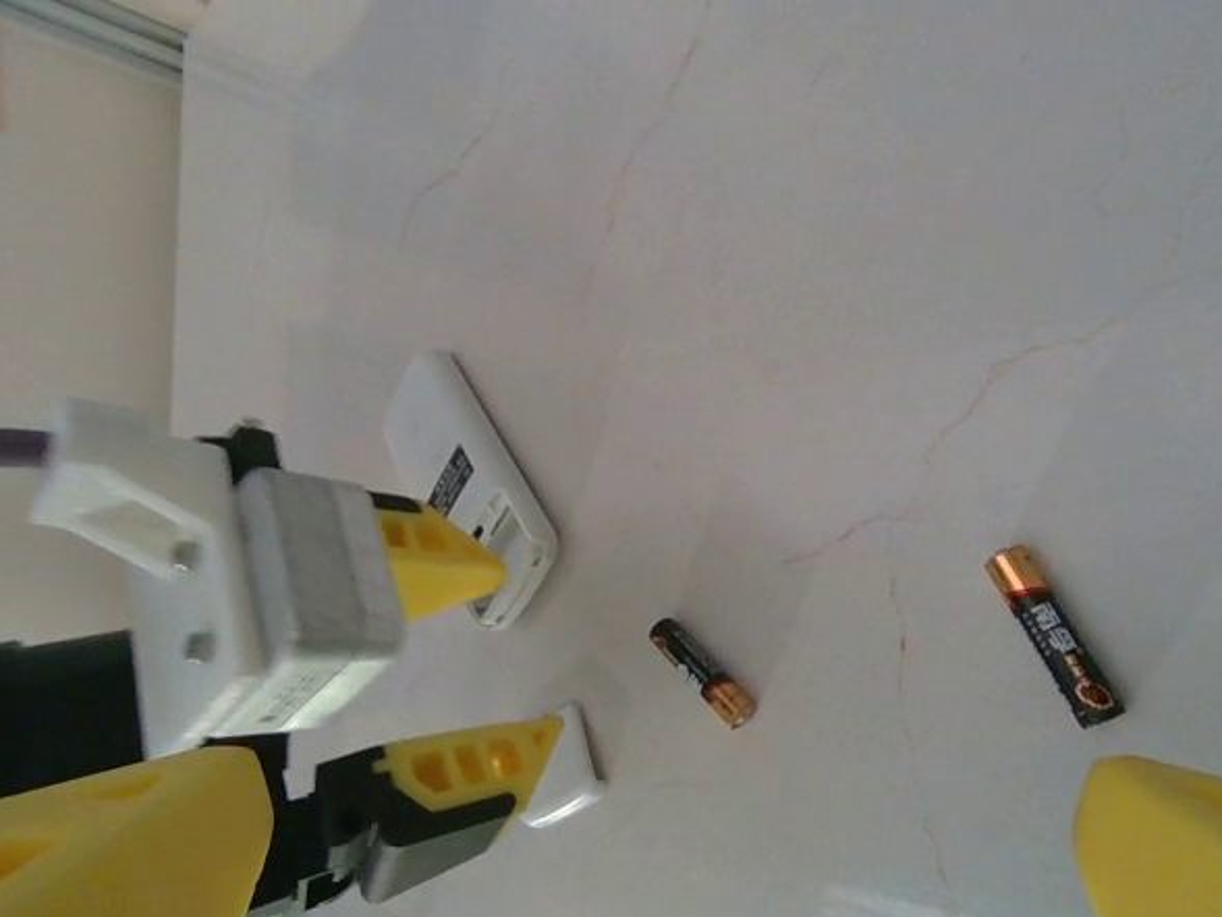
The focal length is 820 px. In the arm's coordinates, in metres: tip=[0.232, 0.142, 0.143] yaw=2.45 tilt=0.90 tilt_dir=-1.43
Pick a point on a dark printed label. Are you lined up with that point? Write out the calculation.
Dark printed label: at (459, 471)
Going straight down, the gripper lands at: (1048, 683)
Error right in the picture: about -0.227 m
Error up in the picture: about 0.065 m
Picture right, in the arm's axes = (cos(yaw), sin(yaw)) = (cos(2.45), sin(2.45)) = (-0.770, 0.638)
Picture up, in the arm's axes = (-sin(yaw), cos(yaw)) = (-0.638, -0.770)
Move = error right * picture right + error up * picture up = -0.227 * (-0.770, 0.638) + 0.065 * (-0.638, -0.770) = (0.133, -0.195) m
New position = tip + move = (0.232, 0.142) + (0.133, -0.195) = (0.365, -0.053) m
Length of the move = sqrt(0.133^2 + (-0.195)^2) = 0.236 m
Lined up (within 0.02 m)? 0.236 >= 0.02, so no
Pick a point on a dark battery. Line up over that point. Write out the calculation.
Dark battery: at (1025, 590)
Going straight down, the gripper lands at: (1048, 683)
Error right in the picture: about -0.004 m
Error up in the picture: about 0.020 m
Picture right, in the arm's axes = (cos(yaw), sin(yaw)) = (cos(2.45), sin(2.45)) = (-0.770, 0.638)
Picture up, in the arm's axes = (-sin(yaw), cos(yaw)) = (-0.638, -0.770)
Move = error right * picture right + error up * picture up = -0.004 * (-0.770, 0.638) + 0.020 * (-0.638, -0.770) = (-0.010, -0.018) m
New position = tip + move = (0.232, 0.142) + (-0.010, -0.018) = (0.222, 0.124) m
Length of the move = sqrt((-0.010)^2 + (-0.018)^2) = 0.021 m
Lined up before moving (within 0.02 m)? 0.021 >= 0.02, so no
